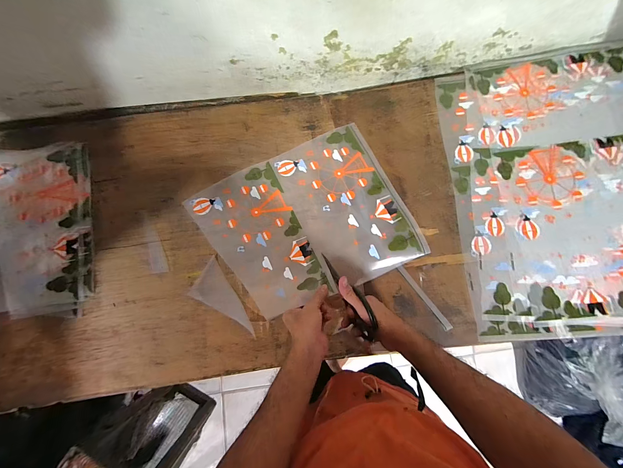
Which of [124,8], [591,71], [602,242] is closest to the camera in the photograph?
[124,8]

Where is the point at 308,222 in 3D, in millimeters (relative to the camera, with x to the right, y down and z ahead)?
(-7, -26, 596)

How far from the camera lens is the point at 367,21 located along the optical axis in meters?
0.515

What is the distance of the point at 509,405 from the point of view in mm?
316

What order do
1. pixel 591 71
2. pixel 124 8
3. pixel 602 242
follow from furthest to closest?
pixel 591 71 → pixel 602 242 → pixel 124 8

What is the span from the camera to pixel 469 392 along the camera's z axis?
338 mm

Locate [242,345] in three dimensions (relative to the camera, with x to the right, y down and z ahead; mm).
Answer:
(-144, 232, 554)

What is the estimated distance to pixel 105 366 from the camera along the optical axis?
0.542 metres

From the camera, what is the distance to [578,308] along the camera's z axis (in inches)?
20.57

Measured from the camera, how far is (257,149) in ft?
2.068

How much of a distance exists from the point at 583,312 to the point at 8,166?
1.263 meters

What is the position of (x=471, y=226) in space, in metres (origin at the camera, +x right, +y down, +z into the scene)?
(0.345, -0.015, 0.574)

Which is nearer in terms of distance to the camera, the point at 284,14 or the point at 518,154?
the point at 284,14

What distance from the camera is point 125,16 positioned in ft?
1.495

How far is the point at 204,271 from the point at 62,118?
513mm

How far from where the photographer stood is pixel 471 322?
21.35 inches

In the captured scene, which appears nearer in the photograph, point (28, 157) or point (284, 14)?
point (284, 14)

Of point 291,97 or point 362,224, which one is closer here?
point 362,224

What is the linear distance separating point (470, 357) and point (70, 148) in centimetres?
170.2

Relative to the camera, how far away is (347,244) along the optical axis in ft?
1.883

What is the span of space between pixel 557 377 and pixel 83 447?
1702 millimetres

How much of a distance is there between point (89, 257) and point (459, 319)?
795mm

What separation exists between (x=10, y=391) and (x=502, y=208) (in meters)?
1.074
